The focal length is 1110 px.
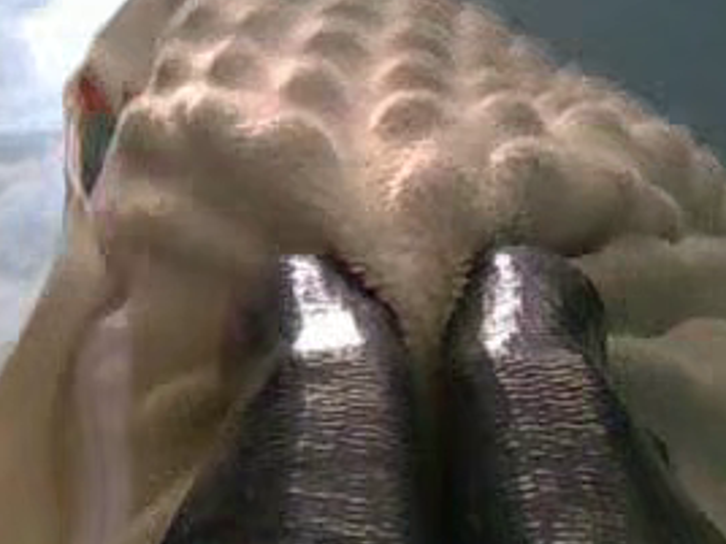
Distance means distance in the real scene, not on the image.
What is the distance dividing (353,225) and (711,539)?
4.4 cm

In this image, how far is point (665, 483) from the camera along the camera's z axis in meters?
0.067

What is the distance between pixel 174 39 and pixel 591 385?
3.55 inches

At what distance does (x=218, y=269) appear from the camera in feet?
0.364

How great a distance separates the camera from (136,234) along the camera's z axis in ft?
0.386

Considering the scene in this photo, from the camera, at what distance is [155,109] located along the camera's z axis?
0.122 metres

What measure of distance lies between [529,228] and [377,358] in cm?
3.9

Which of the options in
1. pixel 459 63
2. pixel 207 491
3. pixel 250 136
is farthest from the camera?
pixel 459 63

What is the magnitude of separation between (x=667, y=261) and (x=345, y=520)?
7.0 cm

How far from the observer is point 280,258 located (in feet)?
0.316

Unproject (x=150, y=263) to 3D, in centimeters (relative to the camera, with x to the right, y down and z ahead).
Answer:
(-2.2, -0.1, 11.6)

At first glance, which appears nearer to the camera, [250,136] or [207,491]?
[207,491]

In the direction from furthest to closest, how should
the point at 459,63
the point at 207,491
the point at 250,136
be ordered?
the point at 459,63 > the point at 250,136 > the point at 207,491

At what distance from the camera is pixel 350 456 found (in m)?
0.065

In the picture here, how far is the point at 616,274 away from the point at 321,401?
0.056 meters

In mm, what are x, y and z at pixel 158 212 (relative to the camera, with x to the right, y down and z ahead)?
(-21, -6, 116)

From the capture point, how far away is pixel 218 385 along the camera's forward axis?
11.0 cm

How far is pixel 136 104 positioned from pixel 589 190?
0.051 meters

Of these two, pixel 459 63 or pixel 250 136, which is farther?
pixel 459 63

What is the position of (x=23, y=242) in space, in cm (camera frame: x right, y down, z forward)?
(-41.3, -3.6, 134.0)

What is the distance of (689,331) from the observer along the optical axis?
117mm

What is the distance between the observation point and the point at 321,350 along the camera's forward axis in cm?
7.5
